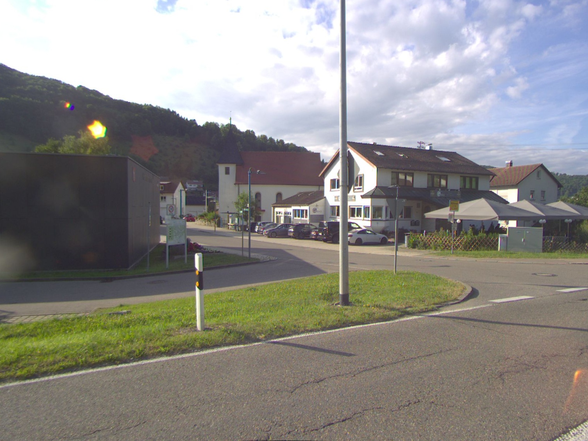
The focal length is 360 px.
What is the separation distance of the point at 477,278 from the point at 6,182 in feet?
68.9

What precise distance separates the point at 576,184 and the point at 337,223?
160 feet

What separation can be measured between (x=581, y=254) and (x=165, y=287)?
68.4ft

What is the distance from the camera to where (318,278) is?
1192 centimetres

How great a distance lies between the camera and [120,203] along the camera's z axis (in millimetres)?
18652

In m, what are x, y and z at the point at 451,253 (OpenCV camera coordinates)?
(9.41, 1.91, 21.75)

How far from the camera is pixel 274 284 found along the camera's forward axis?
11332mm

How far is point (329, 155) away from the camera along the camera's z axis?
139 ft

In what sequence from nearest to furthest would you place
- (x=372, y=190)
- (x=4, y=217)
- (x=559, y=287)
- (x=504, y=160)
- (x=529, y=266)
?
(x=559, y=287) → (x=529, y=266) → (x=4, y=217) → (x=372, y=190) → (x=504, y=160)

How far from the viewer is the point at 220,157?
6905 cm

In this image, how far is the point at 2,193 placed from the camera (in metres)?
17.3

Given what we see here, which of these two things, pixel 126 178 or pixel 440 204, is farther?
pixel 440 204

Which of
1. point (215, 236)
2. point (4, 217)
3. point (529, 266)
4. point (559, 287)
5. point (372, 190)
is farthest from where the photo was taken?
point (215, 236)

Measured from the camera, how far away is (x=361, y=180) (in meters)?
37.4

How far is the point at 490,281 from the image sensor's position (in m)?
10.7

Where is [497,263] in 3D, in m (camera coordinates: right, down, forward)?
(9.08, 1.84, 16.30)

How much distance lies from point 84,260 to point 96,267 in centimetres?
77

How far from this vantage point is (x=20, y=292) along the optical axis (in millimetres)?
12280

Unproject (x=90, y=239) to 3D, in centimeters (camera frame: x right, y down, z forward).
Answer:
(-1042, 92, 1836)

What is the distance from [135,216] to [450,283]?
703 inches

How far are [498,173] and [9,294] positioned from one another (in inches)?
2197

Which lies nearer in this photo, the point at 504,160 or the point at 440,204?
the point at 440,204
